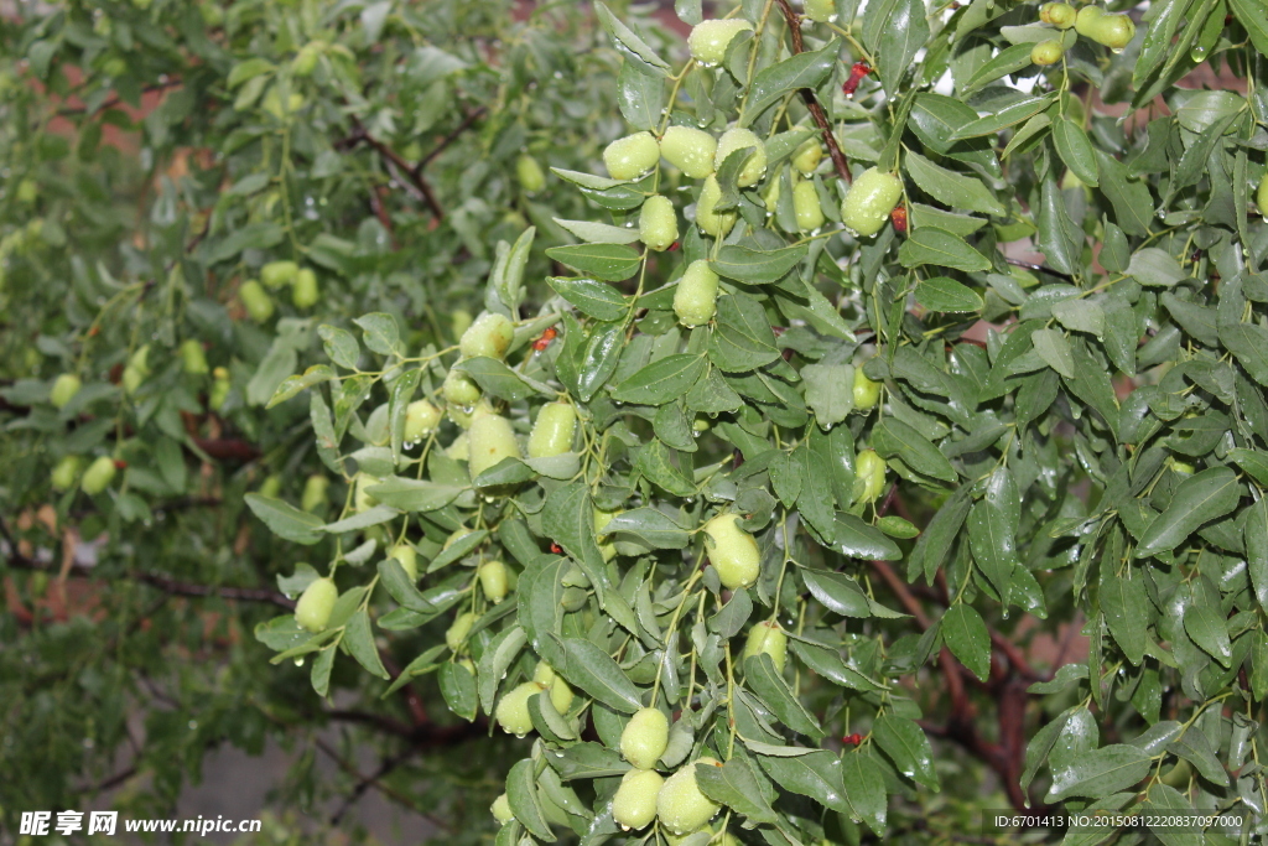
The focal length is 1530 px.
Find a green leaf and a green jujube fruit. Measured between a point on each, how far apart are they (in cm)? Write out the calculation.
Green leaf: at (1100, 773), depth ≈ 66.7 cm
Green jujube fruit: at (733, 551), depth ≈ 61.9 cm
Gap in the image plane ≈ 19.2 cm
Depth gap = 66.7 - 61.9 = 4.8 cm
Total distance = sqrt(gap in the image plane^2 + depth gap^2) = sqrt(19.2^2 + 4.8^2) = 19.8 cm
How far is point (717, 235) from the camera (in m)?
0.62
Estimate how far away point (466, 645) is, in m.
0.73
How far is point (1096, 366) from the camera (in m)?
0.65
